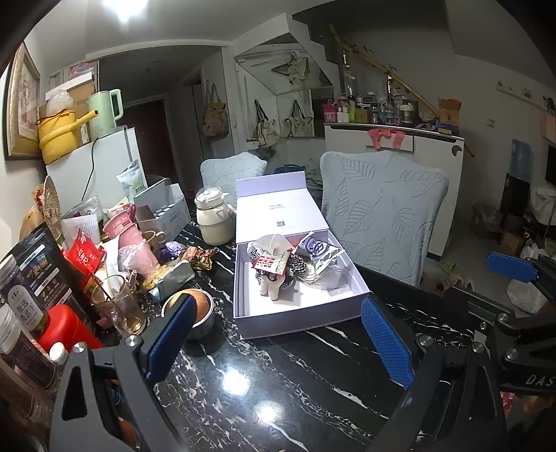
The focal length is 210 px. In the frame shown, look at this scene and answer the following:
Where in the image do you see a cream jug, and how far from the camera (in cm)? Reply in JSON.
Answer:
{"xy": [214, 223], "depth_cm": 55.7}

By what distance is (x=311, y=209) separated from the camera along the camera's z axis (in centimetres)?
57.2

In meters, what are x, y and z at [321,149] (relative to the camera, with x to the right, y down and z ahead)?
(0.482, -0.922, 2.139)

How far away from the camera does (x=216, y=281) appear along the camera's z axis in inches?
18.55

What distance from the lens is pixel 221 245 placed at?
1.981 ft

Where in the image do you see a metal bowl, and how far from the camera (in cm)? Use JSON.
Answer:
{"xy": [203, 322], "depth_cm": 30.9}

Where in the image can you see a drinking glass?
(118, 306)

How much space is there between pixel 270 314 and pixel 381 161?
0.61m

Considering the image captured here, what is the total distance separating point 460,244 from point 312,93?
2.52 meters

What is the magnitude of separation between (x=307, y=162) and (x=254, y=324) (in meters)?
2.26

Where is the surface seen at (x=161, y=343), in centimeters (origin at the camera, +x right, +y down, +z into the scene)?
(-4.7, 4.4, 7.0)

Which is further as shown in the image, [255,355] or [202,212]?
[202,212]

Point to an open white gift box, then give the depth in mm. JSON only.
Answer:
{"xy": [299, 318], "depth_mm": 318}

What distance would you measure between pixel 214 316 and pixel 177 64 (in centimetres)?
270.8

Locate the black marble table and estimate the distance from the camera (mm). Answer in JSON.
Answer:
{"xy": [243, 400], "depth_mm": 232}

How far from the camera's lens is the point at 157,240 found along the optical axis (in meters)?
0.57

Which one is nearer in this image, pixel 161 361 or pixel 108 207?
pixel 161 361

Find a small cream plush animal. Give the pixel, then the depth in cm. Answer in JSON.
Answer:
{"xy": [273, 289], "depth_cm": 39.4}

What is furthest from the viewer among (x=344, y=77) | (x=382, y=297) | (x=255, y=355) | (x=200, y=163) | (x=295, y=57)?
(x=200, y=163)

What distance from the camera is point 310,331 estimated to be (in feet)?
1.08

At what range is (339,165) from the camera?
0.69 m

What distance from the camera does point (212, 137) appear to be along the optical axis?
2372 mm

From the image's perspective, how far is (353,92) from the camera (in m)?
1.67
